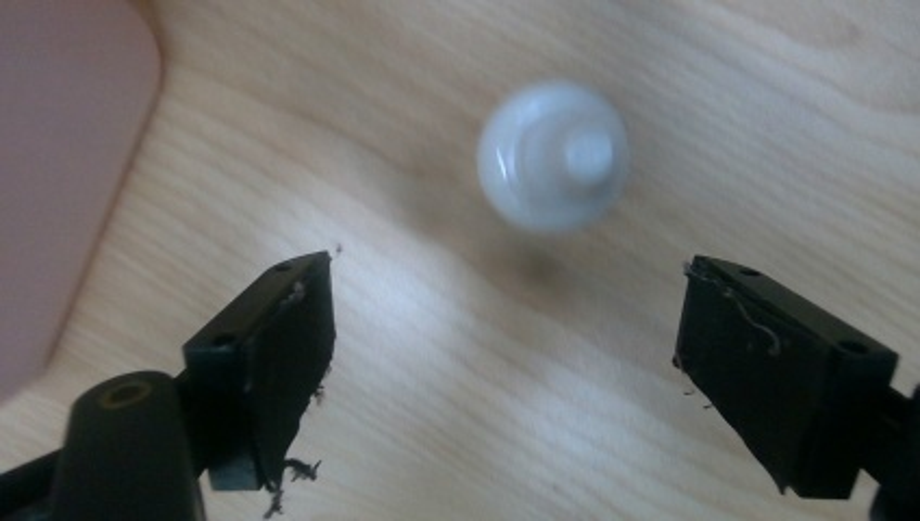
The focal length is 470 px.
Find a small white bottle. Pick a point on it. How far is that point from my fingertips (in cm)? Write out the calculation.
Where the fingertips would meet: at (496, 287), depth ≈ 11.2 cm
Small white bottle: at (554, 150), depth ≈ 14.3 cm
Ahead = object depth - fingertip depth = 14.3 - 11.2 = 3.1 cm
Right of the fingertips ≈ 2.0 cm
Down from the fingertips ≈ -4.0 cm
Total distance = √(ahead² + right² + down²) = √(3.1² + 2.0² + (-4.0)²) = 5.4 cm
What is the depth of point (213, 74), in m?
0.145
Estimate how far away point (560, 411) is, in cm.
15.9
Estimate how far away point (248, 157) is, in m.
0.149
